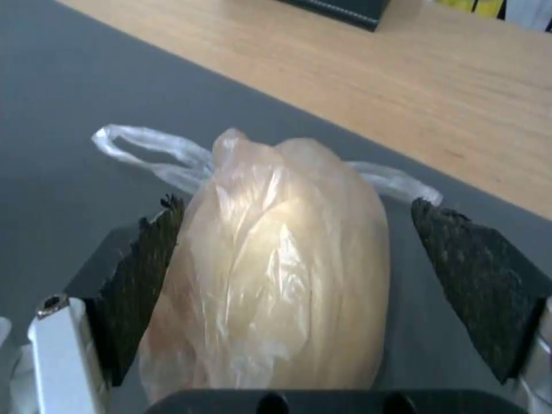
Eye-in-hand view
The distance from the camera to the spot at [499, 149] is 184mm.
Comparing the spot at [200, 81] with the thin loose handles at [149, 152], the object at greater depth is the spot at [200, 81].
Relative to the camera, the spot at [88, 246] sits at a depth of 132mm.
In the real scene, the thin loose handles at [149, 152] and the spot at [88, 246] are separated by 54mm, point to point.
The z-distance from the camera to the spot at [429, 180] is 165mm.
